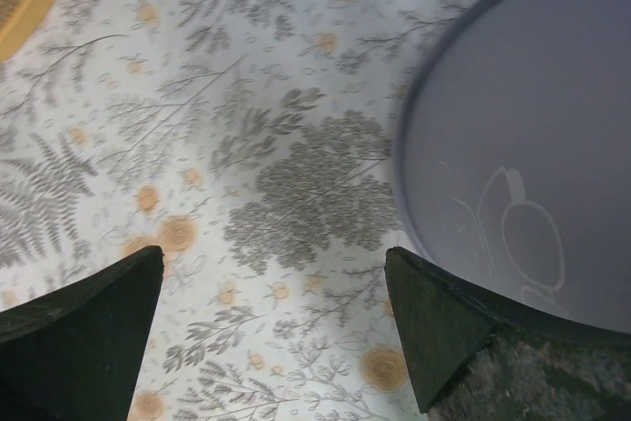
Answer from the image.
how much further forward from the jaw tips to the large container @ (527, 143) 126 mm.
left or right of the gripper, the large container @ (527, 143)? Right.
